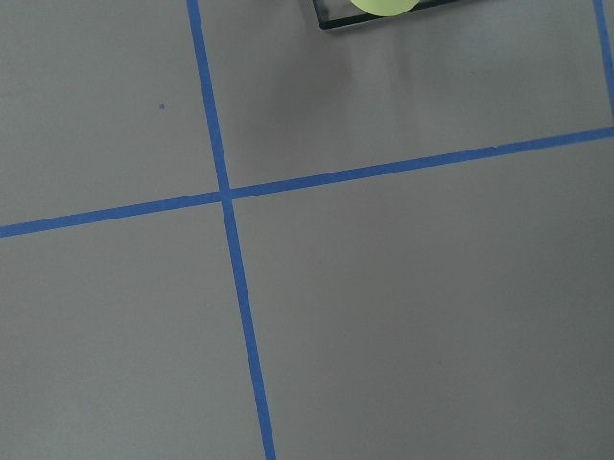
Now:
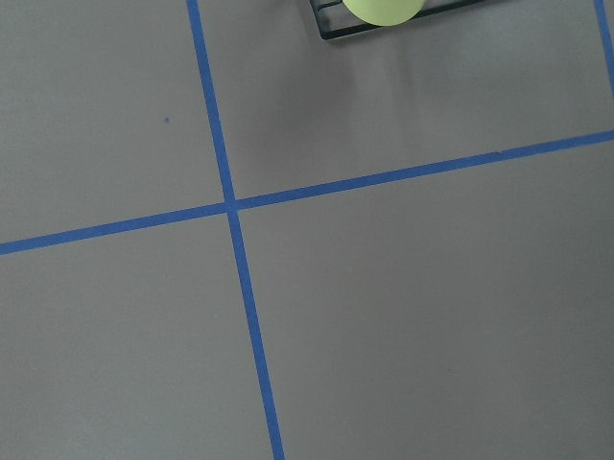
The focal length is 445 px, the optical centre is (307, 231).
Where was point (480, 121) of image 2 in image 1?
[476, 115]
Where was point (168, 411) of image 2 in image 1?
[158, 400]
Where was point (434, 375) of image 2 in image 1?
[425, 367]
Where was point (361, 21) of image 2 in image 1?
[360, 11]
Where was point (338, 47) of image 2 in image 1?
[336, 37]
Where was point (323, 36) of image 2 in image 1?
[322, 26]
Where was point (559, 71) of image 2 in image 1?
[557, 67]
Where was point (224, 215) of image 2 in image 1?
[219, 203]
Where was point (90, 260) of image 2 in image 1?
[82, 246]
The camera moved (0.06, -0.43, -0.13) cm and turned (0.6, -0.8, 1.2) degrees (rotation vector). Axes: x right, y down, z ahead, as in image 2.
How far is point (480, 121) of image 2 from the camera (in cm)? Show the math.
In image 1: (476, 115)
Lens distortion: small
With the camera's turn undone = (476, 115) rotated by (-0.6, 0.8, -1.2) degrees = (480, 116)
Parallax in y = 116 - 121 = -5 px, too small to triangulate
Depth ~ 44.0 cm
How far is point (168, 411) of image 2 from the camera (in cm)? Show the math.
In image 1: (158, 400)
Lens distortion: small
With the camera's turn undone = (158, 400) rotated by (-0.6, 0.8, -1.2) degrees = (168, 408)
Parallax in y = 408 - 411 = -3 px, too small to triangulate
Depth ~ 41.7 cm
